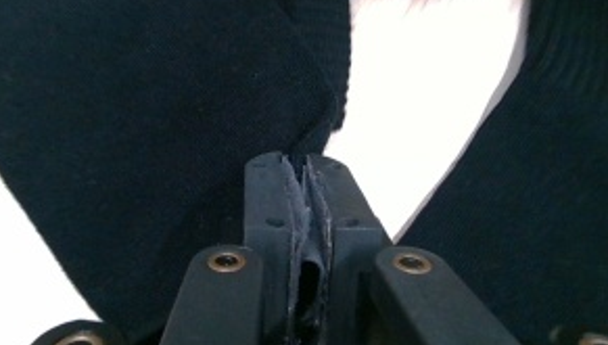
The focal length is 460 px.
**What is the distance between the camera and the point at (421, 74) (millimeters)? Number only.**
136

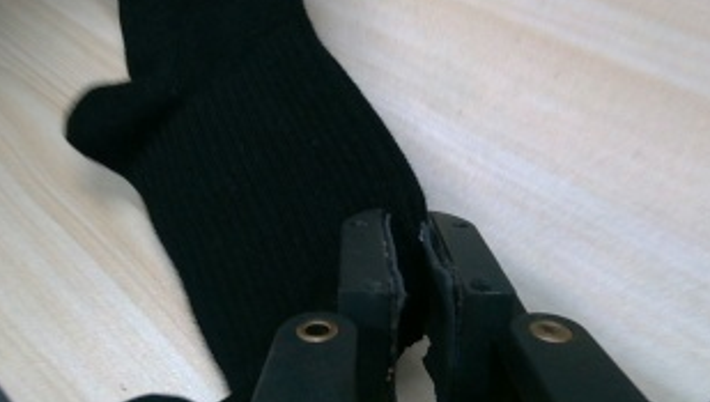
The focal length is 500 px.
**What is the distance between the camera and the point at (111, 141) (millimeters)? Number only.**
171

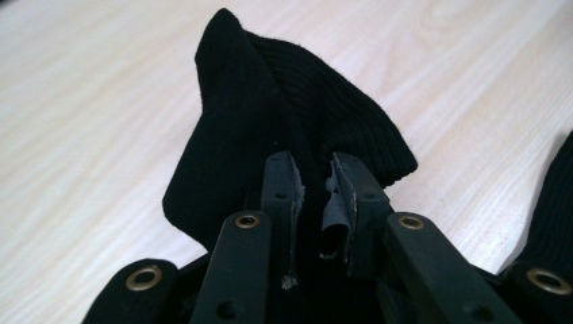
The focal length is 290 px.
**What is the distance between the camera and the point at (343, 236) (millimeters)? Number only.**
87

